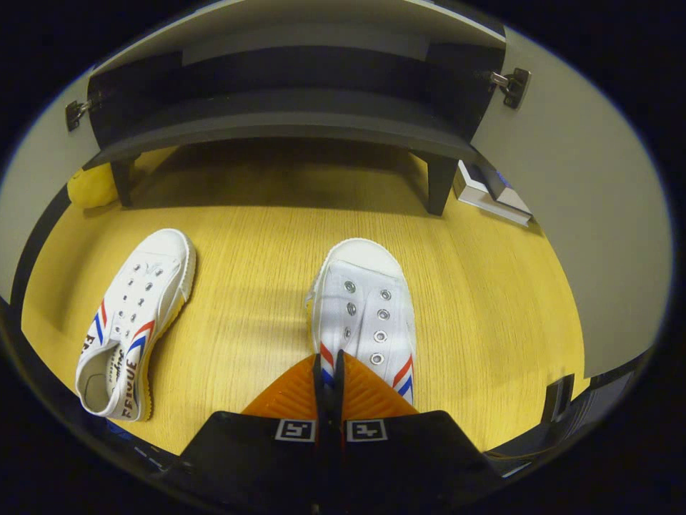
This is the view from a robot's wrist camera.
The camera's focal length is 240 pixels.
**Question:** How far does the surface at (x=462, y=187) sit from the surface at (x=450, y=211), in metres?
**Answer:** Straight line: 0.062 metres.

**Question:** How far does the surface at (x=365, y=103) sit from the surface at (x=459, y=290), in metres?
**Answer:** Straight line: 0.283 metres.

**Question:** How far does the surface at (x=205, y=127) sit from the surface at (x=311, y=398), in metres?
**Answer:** Straight line: 0.250 metres.

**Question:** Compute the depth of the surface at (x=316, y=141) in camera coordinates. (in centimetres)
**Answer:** Depth: 36.1 centimetres.

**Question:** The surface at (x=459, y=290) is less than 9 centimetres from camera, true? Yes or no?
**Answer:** No.

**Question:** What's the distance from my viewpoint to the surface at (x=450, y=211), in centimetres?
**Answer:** 30.2 centimetres, roughly.

